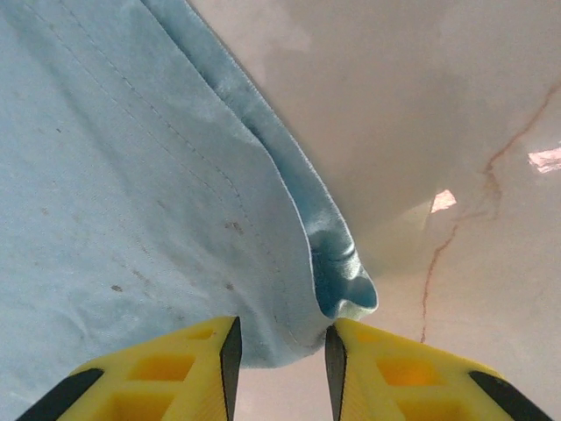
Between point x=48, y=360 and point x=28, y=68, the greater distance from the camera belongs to point x=48, y=360.
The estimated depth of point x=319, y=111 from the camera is 7.3 centimeters.
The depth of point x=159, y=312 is 12.4 centimeters.
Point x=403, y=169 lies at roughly 7.6 centimeters from the camera.
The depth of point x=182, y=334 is 7.8 centimeters.
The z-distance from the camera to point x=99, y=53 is 7.4 centimeters.
